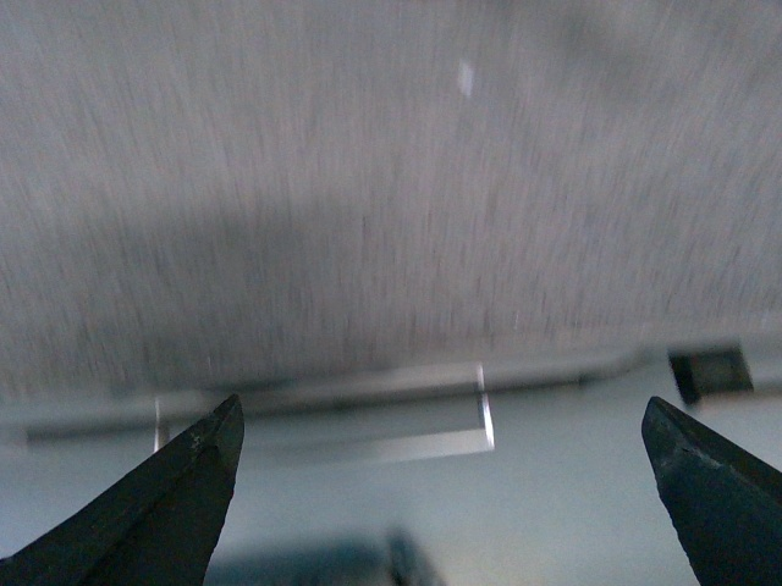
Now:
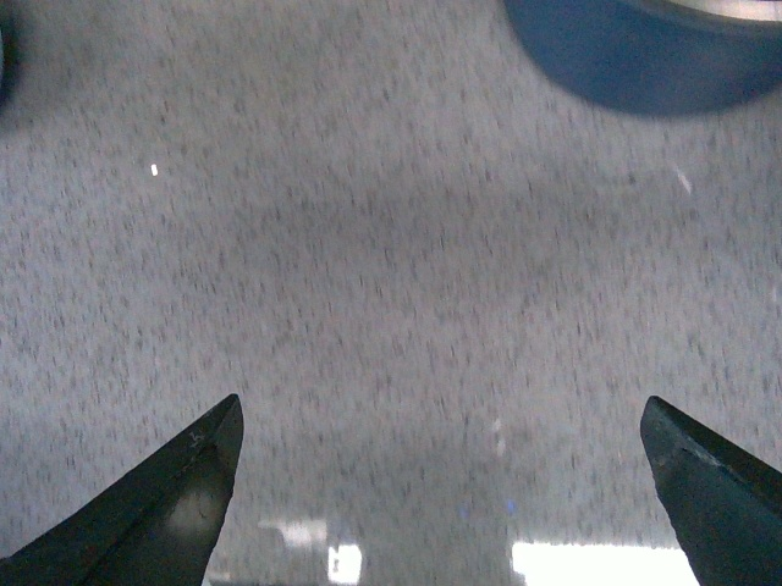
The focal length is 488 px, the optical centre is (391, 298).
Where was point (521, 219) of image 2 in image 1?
out of view
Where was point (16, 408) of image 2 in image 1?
out of view
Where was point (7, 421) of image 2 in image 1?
out of view
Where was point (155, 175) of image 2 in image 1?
out of view
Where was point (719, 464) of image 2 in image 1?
on the gripper
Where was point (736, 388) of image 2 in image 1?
[530, 120]
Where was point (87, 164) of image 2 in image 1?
out of view
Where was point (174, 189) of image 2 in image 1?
out of view
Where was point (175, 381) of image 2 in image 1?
out of view
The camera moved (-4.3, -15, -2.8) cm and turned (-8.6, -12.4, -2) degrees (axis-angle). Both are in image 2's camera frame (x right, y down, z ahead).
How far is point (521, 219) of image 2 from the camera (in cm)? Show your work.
Match in image 1: out of view, so can't triangulate
Depth by eye ≈ 23.3 cm
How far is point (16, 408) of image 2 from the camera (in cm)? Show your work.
Match in image 1: out of view, so can't triangulate
Depth by eye ≈ 26.4 cm
